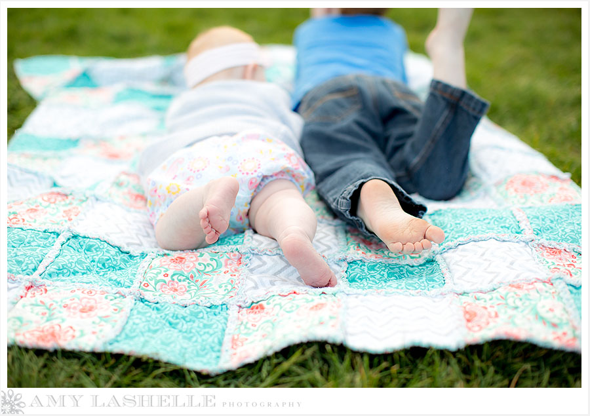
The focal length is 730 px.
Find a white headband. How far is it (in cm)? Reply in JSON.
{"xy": [221, 61], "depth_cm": 119.9}
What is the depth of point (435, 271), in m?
0.891
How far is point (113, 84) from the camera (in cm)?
152.9
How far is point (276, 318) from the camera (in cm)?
81.1
